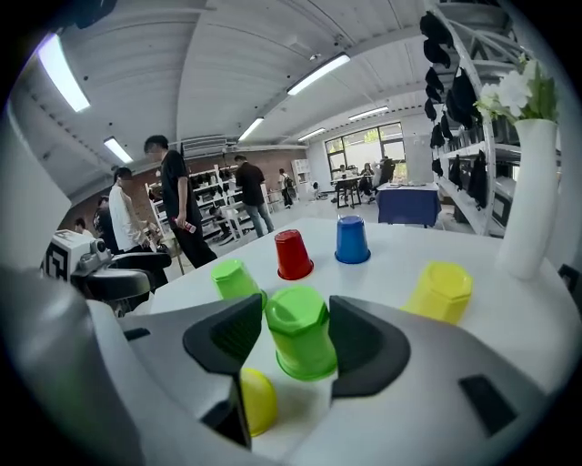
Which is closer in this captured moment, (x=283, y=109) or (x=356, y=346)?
(x=356, y=346)

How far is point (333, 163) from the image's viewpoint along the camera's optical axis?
211.48 inches

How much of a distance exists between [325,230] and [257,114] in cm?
396.1

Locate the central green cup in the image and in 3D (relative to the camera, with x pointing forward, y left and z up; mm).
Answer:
(300, 350), at (81, -3, -89)

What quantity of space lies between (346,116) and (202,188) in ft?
16.47

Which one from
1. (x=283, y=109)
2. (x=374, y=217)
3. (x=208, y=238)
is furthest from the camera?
(x=208, y=238)

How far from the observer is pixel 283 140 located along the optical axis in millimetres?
4874

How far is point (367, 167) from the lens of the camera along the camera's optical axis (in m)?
3.99

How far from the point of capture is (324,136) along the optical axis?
16.774 ft

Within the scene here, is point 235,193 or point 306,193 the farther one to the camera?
point 306,193

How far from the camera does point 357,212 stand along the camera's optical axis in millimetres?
2954

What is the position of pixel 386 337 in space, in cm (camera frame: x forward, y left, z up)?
(5.1, -4.6, -5.4)

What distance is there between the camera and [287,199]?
5.07m

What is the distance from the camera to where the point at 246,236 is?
3.08 metres

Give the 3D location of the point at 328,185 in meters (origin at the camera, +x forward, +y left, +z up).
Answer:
(5.626, -1.386, 1.899)

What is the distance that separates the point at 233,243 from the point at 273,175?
3.36m

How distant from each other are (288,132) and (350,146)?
2554 mm

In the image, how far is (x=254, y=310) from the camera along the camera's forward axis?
8.4 cm
